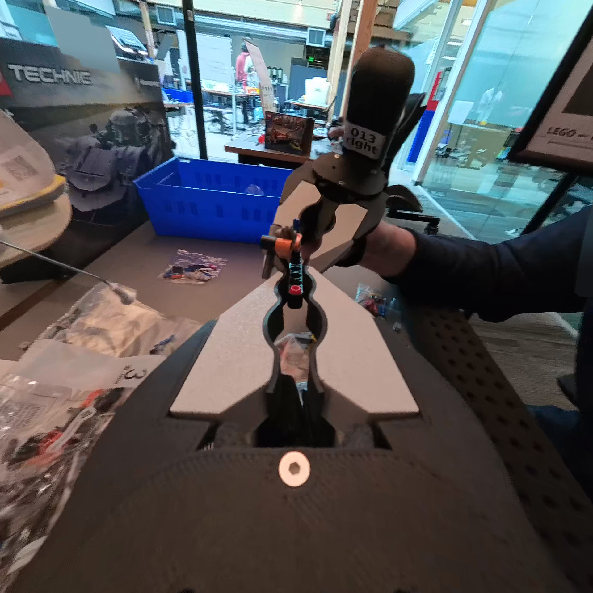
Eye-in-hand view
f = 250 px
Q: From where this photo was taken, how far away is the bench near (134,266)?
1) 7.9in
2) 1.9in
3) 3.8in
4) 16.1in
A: 4)
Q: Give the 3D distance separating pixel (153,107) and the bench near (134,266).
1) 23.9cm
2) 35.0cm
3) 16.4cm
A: 2)
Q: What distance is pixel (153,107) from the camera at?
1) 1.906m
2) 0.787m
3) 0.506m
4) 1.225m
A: 3)
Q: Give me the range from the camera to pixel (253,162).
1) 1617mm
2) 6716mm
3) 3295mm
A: 1)
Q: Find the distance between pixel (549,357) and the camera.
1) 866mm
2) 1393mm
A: 2)
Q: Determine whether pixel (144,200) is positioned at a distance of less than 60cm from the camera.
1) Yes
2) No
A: 1)
